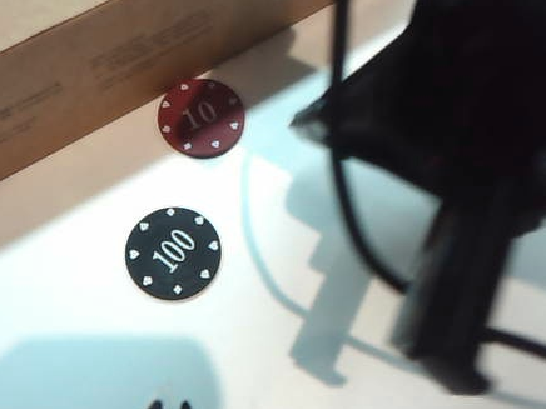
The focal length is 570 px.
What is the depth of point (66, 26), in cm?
18.9
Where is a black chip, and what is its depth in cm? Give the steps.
Pixel: (173, 253)
Edges: (125, 253), (221, 253)
Span in the image = 221 - 125 = 96 px
Physical span: about 3.8 cm
Depth = focal length * physical span / span in the image = 570 * 3.8 / 96 = 22.6 cm
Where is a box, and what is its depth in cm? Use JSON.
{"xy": [1, 21], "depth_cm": 18.6}
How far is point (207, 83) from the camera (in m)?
0.26
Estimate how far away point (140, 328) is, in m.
0.22
